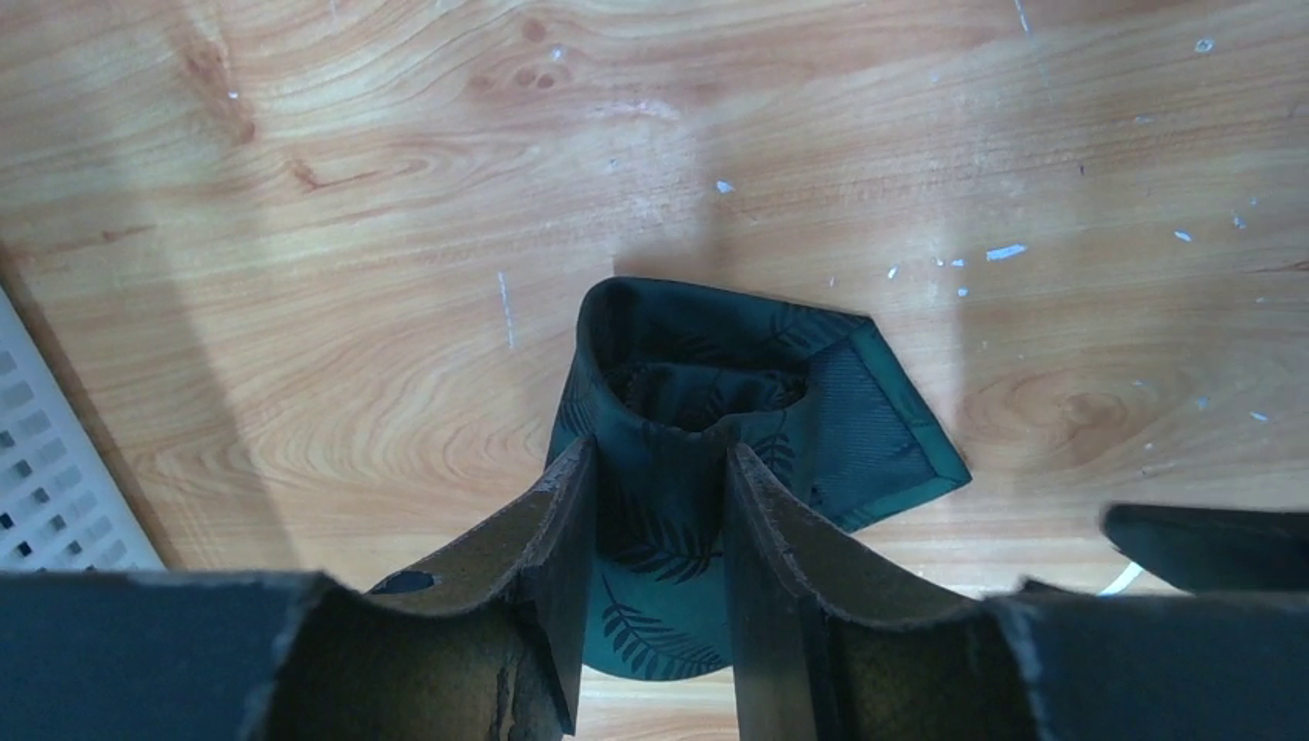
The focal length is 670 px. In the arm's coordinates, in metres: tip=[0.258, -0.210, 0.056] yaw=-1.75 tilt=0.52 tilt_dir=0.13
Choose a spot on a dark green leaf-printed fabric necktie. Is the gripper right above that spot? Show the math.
Dark green leaf-printed fabric necktie: pixel (710, 366)
Where the gripper would land: (660, 454)
Offset right in the image: about 0.008 m
Offset up in the image: about 0.008 m
Image right, in the arm's axes = (cos(yaw), sin(yaw)) = (cos(-1.75), sin(-1.75)) = (-0.178, -0.984)
Image up, in the arm's axes = (-sin(yaw), cos(yaw)) = (0.984, -0.178)
Move = offset right * image right + offset up * image up = 0.008 * (-0.178, -0.984) + 0.008 * (0.984, -0.178) = (0.006, -0.009) m
New position = tip + move = (0.258, -0.210) + (0.006, -0.009) = (0.264, -0.219) m
Distance to move = sqrt(0.006^2 + (-0.009)^2) = 0.011 m
Lined up (within 0.02 m)? 0.011 < 0.02, so yes
